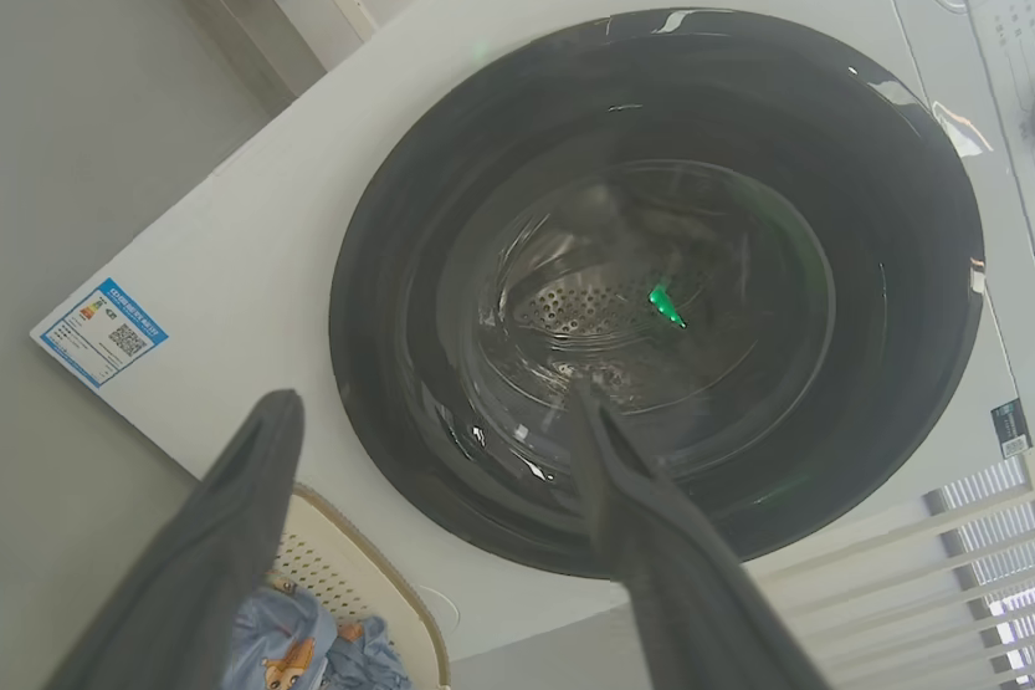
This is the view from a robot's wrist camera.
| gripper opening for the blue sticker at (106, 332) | 6.4 centimetres. |
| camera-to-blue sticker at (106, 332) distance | 50.4 centimetres. |
